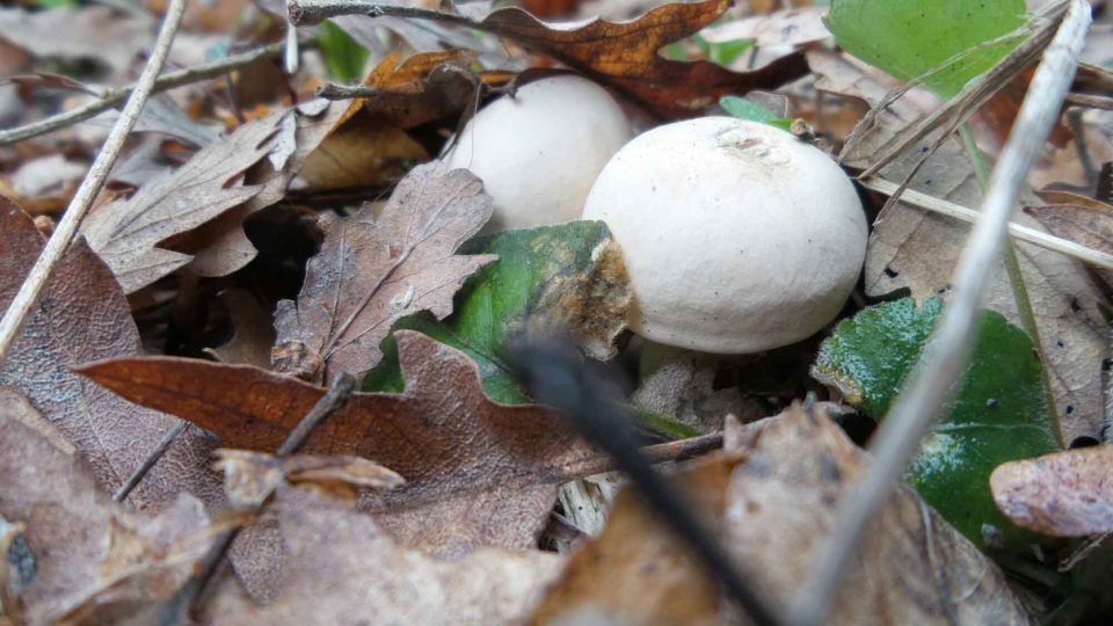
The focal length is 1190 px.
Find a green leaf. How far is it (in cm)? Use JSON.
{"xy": [967, 421], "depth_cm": 16.5}
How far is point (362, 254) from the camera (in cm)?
19.6
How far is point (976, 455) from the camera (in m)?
0.162
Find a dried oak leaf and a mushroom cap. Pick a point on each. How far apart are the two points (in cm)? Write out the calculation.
Dried oak leaf: at (395, 431), depth ≈ 16.0 cm
Mushroom cap: at (732, 233), depth ≈ 16.9 cm
Difference across the image ≈ 5.4 cm
Depth difference = 16.9 - 16.0 = 0.9 cm
Total distance = √(difference across the image² + depth difference²) = √(5.4² + 0.9²) = 5.5 cm
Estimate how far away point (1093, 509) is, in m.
0.146
